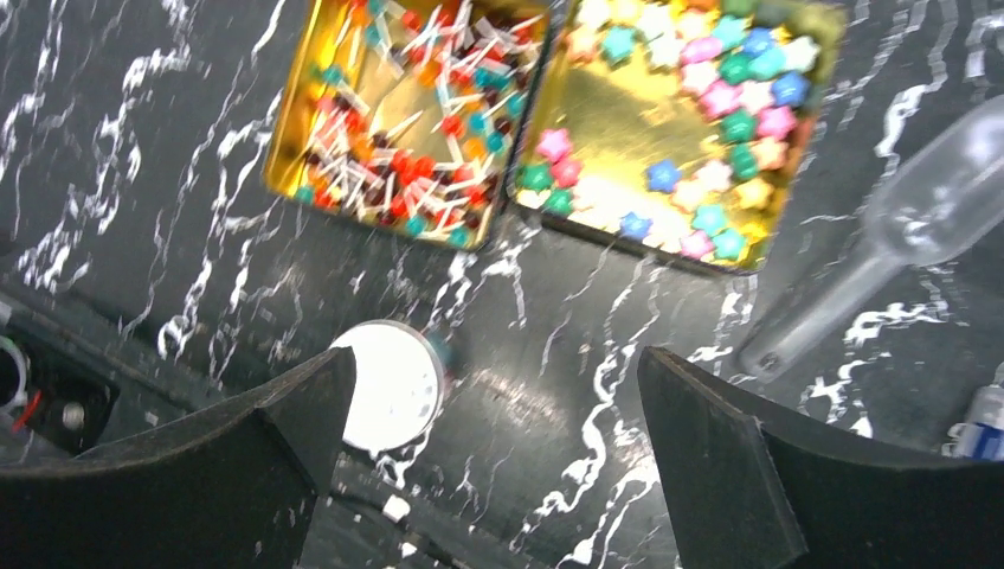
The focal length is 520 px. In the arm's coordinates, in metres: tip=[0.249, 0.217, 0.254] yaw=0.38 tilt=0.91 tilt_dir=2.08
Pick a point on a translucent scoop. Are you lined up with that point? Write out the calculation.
Translucent scoop: at (932, 210)
Spot straight below the gripper: (548, 323)
Gap right in the picture ≈ 0.259 m
Gap up in the picture ≈ 0.075 m
Picture right, in the arm's axes = (cos(yaw), sin(yaw)) = (cos(0.38), sin(0.38)) = (0.929, 0.371)
Picture up, in the arm's axes = (-sin(yaw), cos(yaw)) = (-0.371, 0.929)
Move = gap right · picture right + gap up · picture up = 0.259 · (0.929, 0.371) + 0.075 · (-0.371, 0.929) = (0.213, 0.166) m
New position = tip + move = (0.249, 0.217) + (0.213, 0.166) = (0.462, 0.383) m
Length of the move = √(0.213² + 0.166²) = 0.270 m
Lined up (within 0.02 m)? 0.270 ≥ 0.02, so no
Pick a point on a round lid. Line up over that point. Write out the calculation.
Round lid: at (399, 368)
Spot straight below the gripper: (548, 323)
Gap right in the picture ≈ -0.093 m
Gap up in the picture ≈ -0.026 m
Picture right, in the arm's axes = (cos(yaw), sin(yaw)) = (cos(0.38), sin(0.38)) = (0.929, 0.371)
Picture up, in the arm's axes = (-sin(yaw), cos(yaw)) = (-0.371, 0.929)
Move = gap right · picture right + gap up · picture up = -0.093 · (0.929, 0.371) + (-0.026) · (-0.371, 0.929) = (-0.077, -0.059) m
New position = tip + move = (0.249, 0.217) + (-0.077, -0.059) = (0.172, 0.158) m
Length of the move = √((-0.077)² + (-0.059)²) = 0.097 m
Lined up before the move (within 0.02 m)? 0.097 ≥ 0.02, so no
